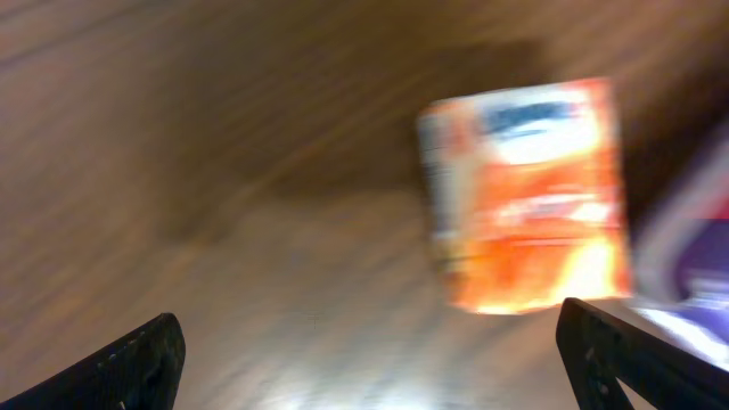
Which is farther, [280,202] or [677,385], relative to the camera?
[280,202]

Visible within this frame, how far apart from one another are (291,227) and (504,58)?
10.6 centimetres

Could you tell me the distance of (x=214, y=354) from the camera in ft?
0.466

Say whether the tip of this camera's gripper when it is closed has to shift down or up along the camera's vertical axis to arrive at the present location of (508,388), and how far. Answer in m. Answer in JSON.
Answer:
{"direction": "down", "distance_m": 0.042}

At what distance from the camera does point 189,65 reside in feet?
0.444

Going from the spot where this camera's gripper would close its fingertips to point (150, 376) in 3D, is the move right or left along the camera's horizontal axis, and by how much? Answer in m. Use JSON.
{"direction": "left", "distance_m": 0.047}

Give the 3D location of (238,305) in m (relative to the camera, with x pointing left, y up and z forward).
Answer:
(0.047, -0.039, 0.142)

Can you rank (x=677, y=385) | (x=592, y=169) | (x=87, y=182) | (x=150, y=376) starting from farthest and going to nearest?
(x=87, y=182), (x=592, y=169), (x=150, y=376), (x=677, y=385)

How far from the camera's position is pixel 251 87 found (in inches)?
5.42

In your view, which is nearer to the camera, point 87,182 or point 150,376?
point 150,376

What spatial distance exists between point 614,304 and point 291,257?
0.441ft

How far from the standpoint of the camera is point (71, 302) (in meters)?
0.137

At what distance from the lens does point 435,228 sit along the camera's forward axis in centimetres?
14.7

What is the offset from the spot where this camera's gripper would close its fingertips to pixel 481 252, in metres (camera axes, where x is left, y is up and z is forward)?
(-0.038, 0.020, 0.021)

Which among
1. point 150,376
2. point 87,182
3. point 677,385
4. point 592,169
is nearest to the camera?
point 677,385

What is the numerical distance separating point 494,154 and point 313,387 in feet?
0.365

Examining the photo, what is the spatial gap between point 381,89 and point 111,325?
0.136 metres

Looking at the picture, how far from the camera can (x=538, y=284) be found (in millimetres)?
115

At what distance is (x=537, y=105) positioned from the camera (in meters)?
0.108

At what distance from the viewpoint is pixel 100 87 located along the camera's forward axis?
0.133m

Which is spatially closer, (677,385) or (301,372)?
(677,385)

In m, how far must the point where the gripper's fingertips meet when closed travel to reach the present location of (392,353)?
0.060

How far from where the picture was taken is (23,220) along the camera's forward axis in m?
0.134

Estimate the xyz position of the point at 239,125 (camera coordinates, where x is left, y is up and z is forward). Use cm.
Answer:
(4.5, 2.9, 13.8)

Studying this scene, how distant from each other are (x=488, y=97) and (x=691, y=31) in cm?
11.2

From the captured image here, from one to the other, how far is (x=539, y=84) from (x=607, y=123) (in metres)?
0.033

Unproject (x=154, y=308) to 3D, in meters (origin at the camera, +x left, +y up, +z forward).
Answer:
(0.079, -0.040, 0.139)
